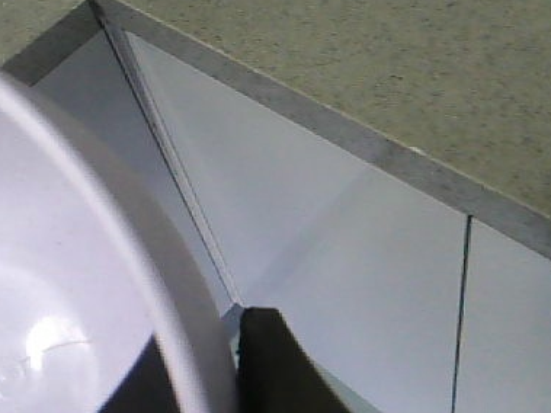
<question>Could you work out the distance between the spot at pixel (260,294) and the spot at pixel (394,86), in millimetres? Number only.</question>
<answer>609</answer>
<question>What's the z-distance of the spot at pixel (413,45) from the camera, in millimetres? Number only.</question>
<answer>538</answer>
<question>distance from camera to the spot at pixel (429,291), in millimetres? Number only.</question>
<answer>652</answer>
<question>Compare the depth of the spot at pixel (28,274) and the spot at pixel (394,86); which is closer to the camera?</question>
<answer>spot at pixel (28,274)</answer>
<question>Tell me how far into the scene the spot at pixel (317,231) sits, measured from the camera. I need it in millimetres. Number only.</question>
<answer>732</answer>
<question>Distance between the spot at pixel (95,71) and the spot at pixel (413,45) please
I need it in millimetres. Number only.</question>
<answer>349</answer>
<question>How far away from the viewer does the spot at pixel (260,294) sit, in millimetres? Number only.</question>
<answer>1079</answer>
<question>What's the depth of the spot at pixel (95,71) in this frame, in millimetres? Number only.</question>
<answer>733</answer>
